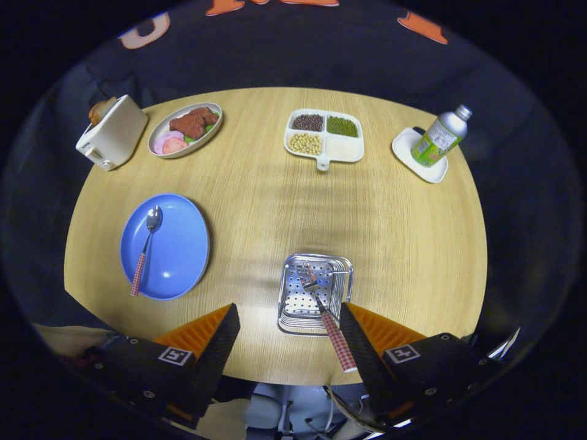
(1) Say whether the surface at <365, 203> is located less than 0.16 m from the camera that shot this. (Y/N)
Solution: N.
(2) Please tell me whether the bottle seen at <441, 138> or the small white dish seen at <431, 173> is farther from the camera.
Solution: The small white dish is farther.
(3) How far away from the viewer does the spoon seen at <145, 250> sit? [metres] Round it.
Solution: I'd estimate 0.28 m.
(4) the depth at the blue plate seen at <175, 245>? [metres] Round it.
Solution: The blue plate seen at <175, 245> sits about 0.30 m away.
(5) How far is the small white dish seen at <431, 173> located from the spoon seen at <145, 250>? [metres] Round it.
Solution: Best guess: 0.58 m.
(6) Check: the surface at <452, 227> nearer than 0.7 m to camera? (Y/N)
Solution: Y.
